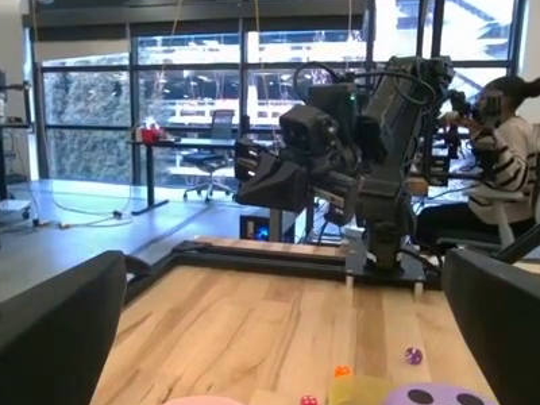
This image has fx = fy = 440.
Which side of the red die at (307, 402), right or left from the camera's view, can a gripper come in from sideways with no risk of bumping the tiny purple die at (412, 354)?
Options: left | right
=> left
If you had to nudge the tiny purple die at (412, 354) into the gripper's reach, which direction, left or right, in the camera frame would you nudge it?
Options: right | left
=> left
